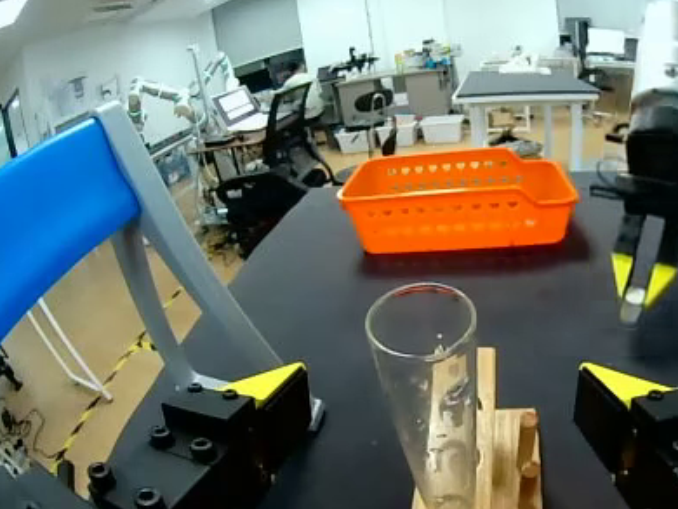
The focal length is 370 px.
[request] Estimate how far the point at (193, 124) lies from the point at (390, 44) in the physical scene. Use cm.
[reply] 312.7 centimetres
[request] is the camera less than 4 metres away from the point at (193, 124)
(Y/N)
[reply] Y
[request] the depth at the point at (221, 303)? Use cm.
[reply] 23.7 centimetres
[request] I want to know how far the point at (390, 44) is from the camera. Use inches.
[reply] 171.7 inches
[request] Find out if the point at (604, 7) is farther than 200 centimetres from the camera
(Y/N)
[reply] Y
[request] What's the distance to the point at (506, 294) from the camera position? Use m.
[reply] 0.356 metres
